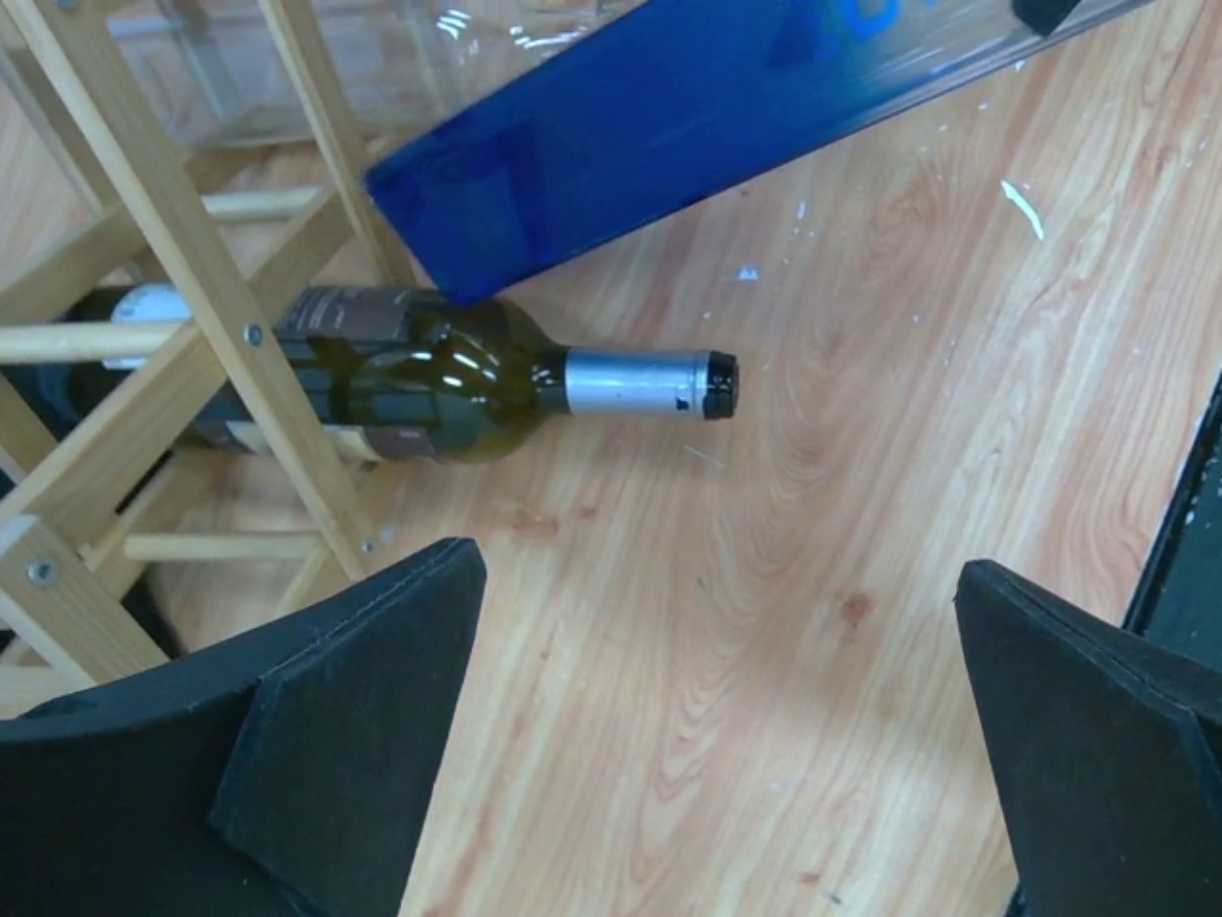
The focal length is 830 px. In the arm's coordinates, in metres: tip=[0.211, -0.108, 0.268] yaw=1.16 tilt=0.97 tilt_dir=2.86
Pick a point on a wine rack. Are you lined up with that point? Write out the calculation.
Wine rack: pixel (50, 558)
Going straight down, the gripper lands at: (823, 553)
Gap right in the picture: about -0.177 m
Gap up in the picture: about -0.003 m
Picture right, in the arm's axes = (cos(yaw), sin(yaw)) = (cos(1.16), sin(1.16)) = (0.399, 0.917)
Picture up, in the arm's axes = (-sin(yaw), cos(yaw)) = (-0.917, 0.399)
Move = gap right * picture right + gap up * picture up = -0.177 * (0.399, 0.917) + (-0.003) * (-0.917, 0.399) = (-0.068, -0.164) m
Goal = tip + move = (0.211, -0.108) + (-0.068, -0.164) = (0.143, -0.272) m
Length of the move = sqrt((-0.068)^2 + (-0.164)^2) = 0.178 m
Lined up (within 0.02 m)? 0.178 >= 0.02, so no
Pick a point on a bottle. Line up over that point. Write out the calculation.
Bottle: pixel (434, 377)
Going straight down, the gripper lands at: (823, 553)
Gap right in the picture: about -0.145 m
Gap up in the picture: about 0.067 m
Picture right, in the arm's axes = (cos(yaw), sin(yaw)) = (cos(1.16), sin(1.16)) = (0.399, 0.917)
Picture up, in the arm's axes = (-sin(yaw), cos(yaw)) = (-0.917, 0.399)
Move = gap right * picture right + gap up * picture up = -0.145 * (0.399, 0.917) + 0.067 * (-0.917, 0.399) = (-0.119, -0.106) m
Goal = tip + move = (0.211, -0.108) + (-0.119, -0.106) = (0.092, -0.214) m
Length of the move = sqrt((-0.119)^2 + (-0.106)^2) = 0.159 m
Lined up to begin with (within 0.02 m)? 0.159 >= 0.02, so no
